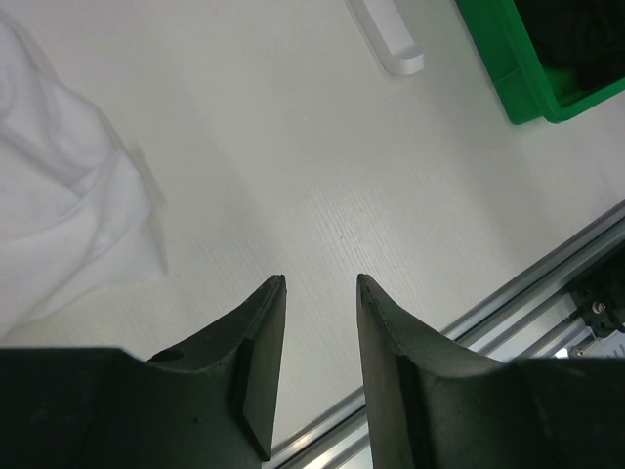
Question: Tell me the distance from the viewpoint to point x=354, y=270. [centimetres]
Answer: 34.9 centimetres

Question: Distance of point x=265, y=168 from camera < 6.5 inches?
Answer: no

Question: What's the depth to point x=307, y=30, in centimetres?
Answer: 35.4 centimetres

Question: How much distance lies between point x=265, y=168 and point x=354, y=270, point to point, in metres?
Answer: 0.121 metres

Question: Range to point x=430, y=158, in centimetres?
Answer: 37.8 centimetres

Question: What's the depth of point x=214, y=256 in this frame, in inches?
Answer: 12.5 inches

